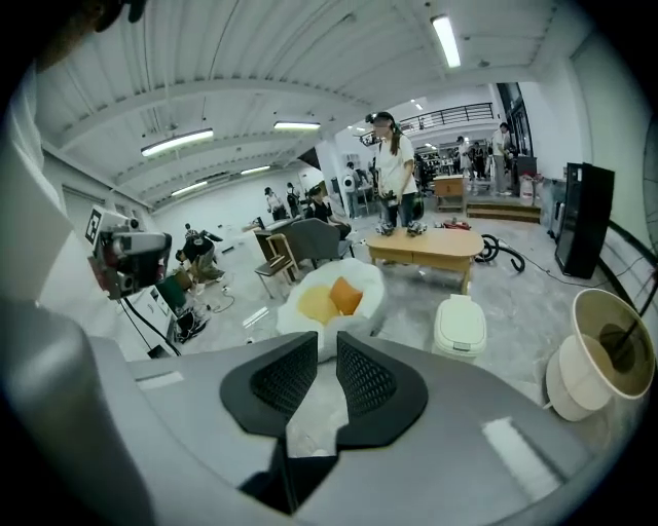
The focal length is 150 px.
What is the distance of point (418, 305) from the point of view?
3.716ft

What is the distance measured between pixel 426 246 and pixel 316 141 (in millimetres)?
5147

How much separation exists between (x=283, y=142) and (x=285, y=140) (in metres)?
0.21

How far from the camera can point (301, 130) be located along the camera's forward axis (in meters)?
3.67

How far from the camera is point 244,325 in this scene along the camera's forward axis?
1.50 m

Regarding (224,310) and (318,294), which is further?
(224,310)

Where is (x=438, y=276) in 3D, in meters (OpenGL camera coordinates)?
(1.075, -0.170, -1.337)

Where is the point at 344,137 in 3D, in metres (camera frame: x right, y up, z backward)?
(0.524, 4.045, -4.323)

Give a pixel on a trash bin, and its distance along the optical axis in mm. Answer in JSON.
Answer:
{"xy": [459, 327], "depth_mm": 499}

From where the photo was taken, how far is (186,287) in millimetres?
2905

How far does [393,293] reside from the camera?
53.54 inches

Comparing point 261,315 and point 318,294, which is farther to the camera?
point 261,315

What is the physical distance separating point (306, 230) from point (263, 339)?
1055 millimetres

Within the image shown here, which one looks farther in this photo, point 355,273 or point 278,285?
point 278,285

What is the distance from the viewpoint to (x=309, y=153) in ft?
16.33

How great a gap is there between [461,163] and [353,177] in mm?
3404

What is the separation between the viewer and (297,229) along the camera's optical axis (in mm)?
1325

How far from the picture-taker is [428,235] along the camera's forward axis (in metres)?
1.18
